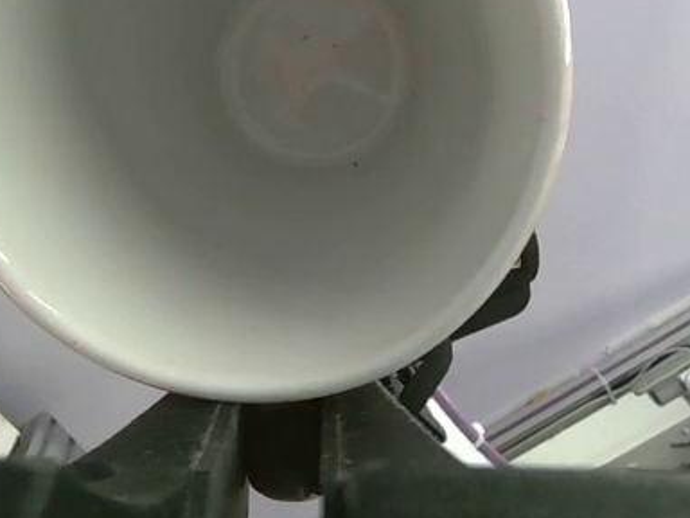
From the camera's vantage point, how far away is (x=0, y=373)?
2.241 feet

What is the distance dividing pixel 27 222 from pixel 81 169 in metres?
0.018

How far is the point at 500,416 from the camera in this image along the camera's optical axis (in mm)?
794

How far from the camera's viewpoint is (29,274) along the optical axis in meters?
0.095

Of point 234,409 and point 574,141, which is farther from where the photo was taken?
point 574,141

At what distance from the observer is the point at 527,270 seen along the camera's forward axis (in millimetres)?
326

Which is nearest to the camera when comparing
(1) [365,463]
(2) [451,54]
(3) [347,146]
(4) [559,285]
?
(1) [365,463]

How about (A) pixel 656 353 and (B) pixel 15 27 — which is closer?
(B) pixel 15 27

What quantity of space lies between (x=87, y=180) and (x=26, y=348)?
63.1cm

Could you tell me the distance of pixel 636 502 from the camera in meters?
0.034

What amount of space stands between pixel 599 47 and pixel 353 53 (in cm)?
57.1

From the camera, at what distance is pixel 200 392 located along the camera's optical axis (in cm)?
9.8

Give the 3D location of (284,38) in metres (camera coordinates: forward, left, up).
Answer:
(0.146, 0.013, 0.046)

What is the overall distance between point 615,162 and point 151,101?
2.101 ft

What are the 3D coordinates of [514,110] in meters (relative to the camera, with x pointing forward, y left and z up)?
(0.099, -0.024, 0.021)

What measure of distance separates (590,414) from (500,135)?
0.735 metres

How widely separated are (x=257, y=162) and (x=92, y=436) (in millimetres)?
665

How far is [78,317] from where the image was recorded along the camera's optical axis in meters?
0.097

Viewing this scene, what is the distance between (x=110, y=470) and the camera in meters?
0.073

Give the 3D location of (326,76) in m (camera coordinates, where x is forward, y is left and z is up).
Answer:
(0.147, 0.004, 0.038)

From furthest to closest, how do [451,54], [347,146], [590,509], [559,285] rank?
[559,285]
[347,146]
[451,54]
[590,509]

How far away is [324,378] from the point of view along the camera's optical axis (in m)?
0.096
